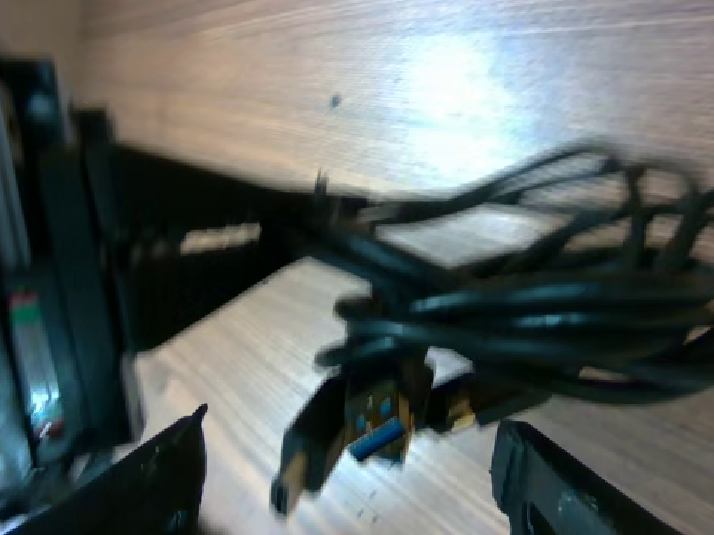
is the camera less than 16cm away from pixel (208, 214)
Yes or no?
Yes.
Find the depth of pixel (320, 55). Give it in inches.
Measured from the camera, pixel (320, 55) is 13.3in away.
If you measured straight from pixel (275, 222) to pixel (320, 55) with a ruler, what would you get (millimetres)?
The distance separating pixel (275, 222) and pixel (320, 55) is roughly 246mm.
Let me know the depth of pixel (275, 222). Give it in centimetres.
The estimated depth of pixel (275, 222) from the camera is 13.2cm.
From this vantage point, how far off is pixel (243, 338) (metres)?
Seen from the camera, pixel (243, 338) lies at a depth of 0.411m.
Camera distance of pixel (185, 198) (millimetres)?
In this image, the depth of pixel (185, 198) is roughly 116mm.
